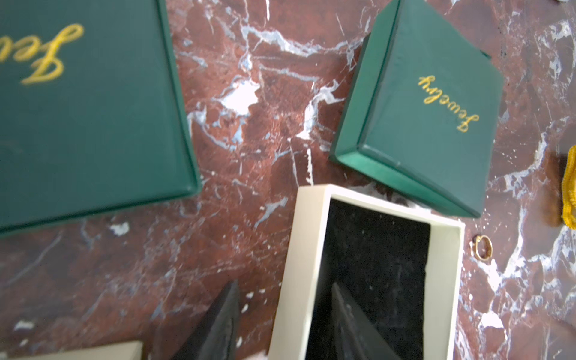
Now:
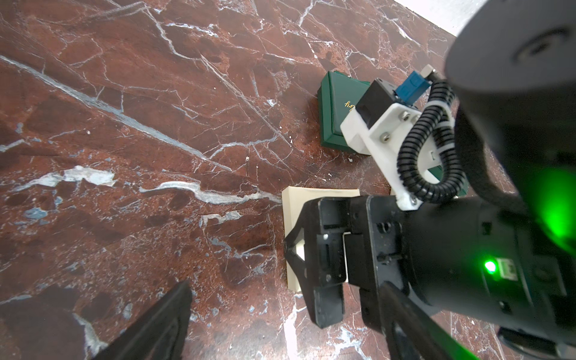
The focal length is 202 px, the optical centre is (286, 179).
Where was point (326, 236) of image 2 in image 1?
out of view
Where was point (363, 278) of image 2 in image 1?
moved
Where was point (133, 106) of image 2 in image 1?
out of view
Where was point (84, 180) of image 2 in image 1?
out of view
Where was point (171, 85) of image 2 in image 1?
out of view
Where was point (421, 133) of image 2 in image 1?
out of view
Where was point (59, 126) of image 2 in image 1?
out of view
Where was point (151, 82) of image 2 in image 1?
out of view
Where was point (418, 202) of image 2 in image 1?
out of view
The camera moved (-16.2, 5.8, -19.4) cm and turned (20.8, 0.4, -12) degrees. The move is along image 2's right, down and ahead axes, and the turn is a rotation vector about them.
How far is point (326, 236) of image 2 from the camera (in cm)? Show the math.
In image 1: out of view, so can't triangulate
Depth by eye ≈ 11.6 cm
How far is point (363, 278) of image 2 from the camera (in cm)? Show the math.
In image 1: it moved, so can't triangulate
Depth by eye ≈ 10.7 cm
